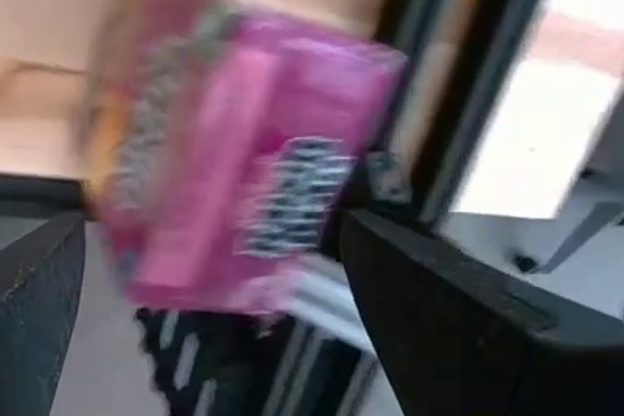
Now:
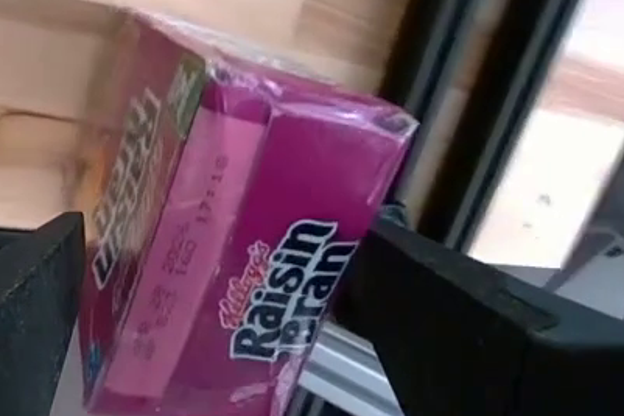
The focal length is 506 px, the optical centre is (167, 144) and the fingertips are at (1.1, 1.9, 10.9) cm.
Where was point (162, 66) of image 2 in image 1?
[179, 15]
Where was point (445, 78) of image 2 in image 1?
[432, 31]
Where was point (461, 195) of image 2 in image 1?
[450, 142]
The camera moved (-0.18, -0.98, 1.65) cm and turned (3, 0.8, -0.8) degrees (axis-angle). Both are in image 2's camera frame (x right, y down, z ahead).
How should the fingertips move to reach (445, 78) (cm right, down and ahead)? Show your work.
Same point in image 1: (432, 31)
Lens distortion: small
Without the rotation = (432, 31) rotated by (-3, -0.8, 0.8) degrees = (422, 63)
Disparity in x = 422 − 445 = -23 px
Pixels from centre = 422 − 167 = 255 px
Depth = (focal length × move right − pixels from centre × move ahead) / disparity = (506 × (-0.18) − 255 × 1.65) / (-23) = (-91.08 − 420.75) / (-23) = -511.83 / (-23) = 22.3 cm
Right of the camera = (x − centre x) × depth / focal length = (445 − 167) × 22.3 / 506 = 12.3 cm
Down from the camera = (y − centre y) × depth / focal length = (78 − 144) × 22.3 / 506 = -2.9 cm
Offset = (right, down, depth) − fingertips = (12.3, -2.9, 22.3) − (1.1, 1.9, 10.9) = (11.2, -4.8, 11.4) cm
Would the fingertips close on that exact spot? no
